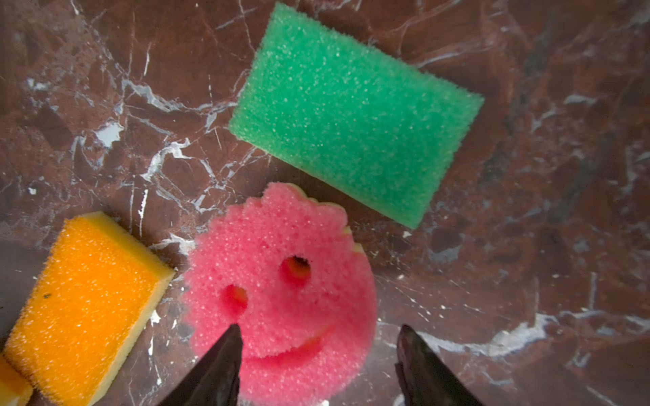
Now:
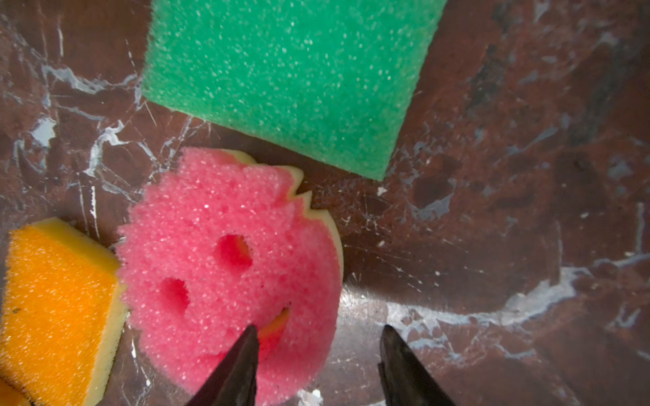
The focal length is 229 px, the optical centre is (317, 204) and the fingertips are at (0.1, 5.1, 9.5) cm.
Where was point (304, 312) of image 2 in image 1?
[348, 329]
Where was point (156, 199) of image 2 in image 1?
[237, 219]
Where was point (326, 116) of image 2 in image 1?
[379, 174]
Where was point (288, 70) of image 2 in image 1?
[355, 135]
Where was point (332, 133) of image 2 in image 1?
[383, 188]
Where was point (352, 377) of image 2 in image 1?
[360, 391]
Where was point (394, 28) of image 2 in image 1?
[439, 123]
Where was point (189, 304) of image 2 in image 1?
[246, 311]
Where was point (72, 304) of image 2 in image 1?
[112, 297]
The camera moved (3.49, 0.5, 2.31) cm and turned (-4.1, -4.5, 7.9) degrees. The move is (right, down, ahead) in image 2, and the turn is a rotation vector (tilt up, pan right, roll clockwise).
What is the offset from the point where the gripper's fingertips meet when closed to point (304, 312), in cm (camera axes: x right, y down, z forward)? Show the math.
In image 1: (348, 329)
Lens distortion: small
Corrected for the turn = (348, 329) rotated by (4.1, 4.5, -7.9) degrees = (381, 304)
Shift in x = 381 - 304 = 77 px
Pixels from centre = 381 - 317 = 64 px
Depth = (focal length × move right - pixels from centre × move ahead) / shift = (229 × 3.49 - 64 × 2.31) / 77 = (799.21 - 147.84) / 77 = 651.37 / 77 = 8.5 cm
Right of the camera ≈ -0.5 cm
Down from the camera ≈ 3.7 cm
Offset = (right, down, depth) - fingertips = (-0.5, 3.7, 8.5) - (0.1, 5.1, 9.5) = (-0.6, -1.4, -1.0) cm
If I closed now, would that point be between the fingertips? maybe
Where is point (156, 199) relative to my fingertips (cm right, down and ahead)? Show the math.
In image 1: (237, 219)
Lens distortion: small
Corrected for the turn = (237, 219) rotated by (4.1, 4.5, -7.9) degrees = (258, 212)
Shift in x = 258 - 156 = 102 px
Pixels from centre = 258 - 317 = -59 px
Depth = (focal length × move right - pixels from centre × move ahead) / shift = (229 × 3.49 - (-59) × 2.31) / 102 = (799.21 - (-136.29)) / 102 = 935.5 / 102 = 9.2 cm
Right of the camera = (x - centre x) × depth / focal length = (156 - 317) × 9.2 / 229 = -6.5 cm
Down from the camera = (y - centre y) × depth / focal length = (199 - 204) × 9.2 / 229 = -0.2 cm
Offset = (right, down, depth) - fingertips = (-6.5, -0.2, 9.2) - (0.1, 5.1, 9.5) = (-6.6, -5.3, -0.3) cm
If I closed now, would that point be between the fingertips? no
